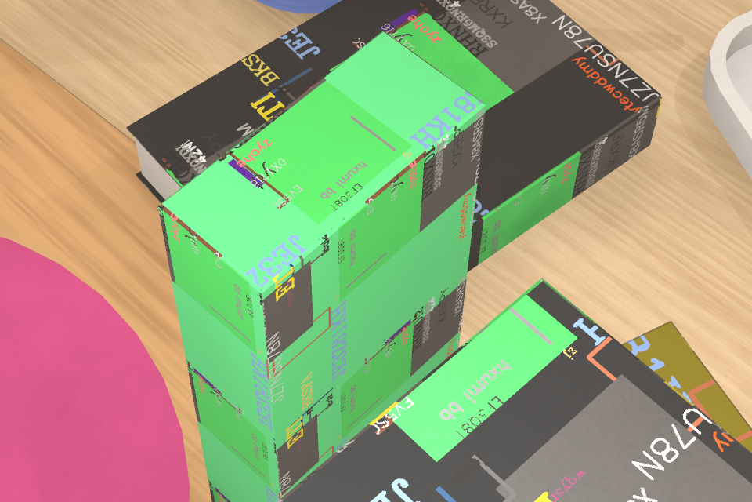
> For my depth test, please say which of pixel (x=166, y=305) and the box at pixel (x=323, y=265) is the farther object.
[A] pixel (x=166, y=305)
[B] the box at pixel (x=323, y=265)
[A]
> For my depth test, please say which of pixel (x=422, y=331) and pixel (x=191, y=452) is the farther object.
[A] pixel (x=191, y=452)
[B] pixel (x=422, y=331)
[A]
> For my depth test, please say which of pixel (x=356, y=286) and pixel (x=635, y=74) is the farther object.
[A] pixel (x=356, y=286)
[B] pixel (x=635, y=74)
[B]
